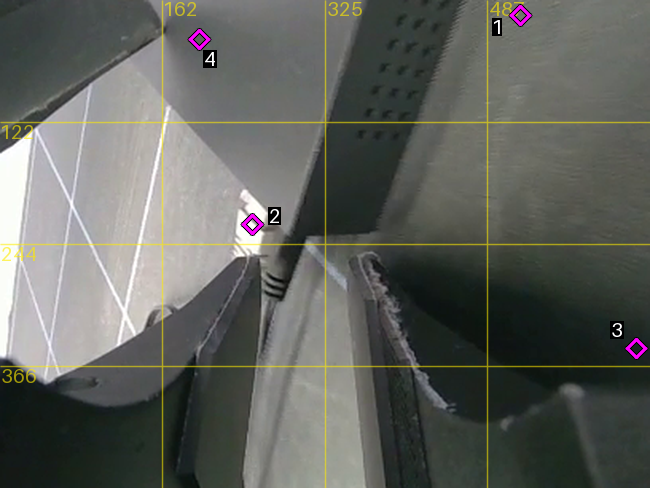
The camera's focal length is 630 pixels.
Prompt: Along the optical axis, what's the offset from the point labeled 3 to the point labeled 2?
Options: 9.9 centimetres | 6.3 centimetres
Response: 6.3 centimetres

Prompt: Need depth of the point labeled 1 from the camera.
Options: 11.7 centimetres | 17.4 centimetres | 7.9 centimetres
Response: 11.7 centimetres

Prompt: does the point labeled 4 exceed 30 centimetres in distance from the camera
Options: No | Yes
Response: No

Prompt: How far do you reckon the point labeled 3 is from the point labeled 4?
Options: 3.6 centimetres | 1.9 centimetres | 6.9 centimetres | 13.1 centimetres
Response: 13.1 centimetres

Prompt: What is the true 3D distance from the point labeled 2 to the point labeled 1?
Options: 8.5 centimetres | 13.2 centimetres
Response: 8.5 centimetres

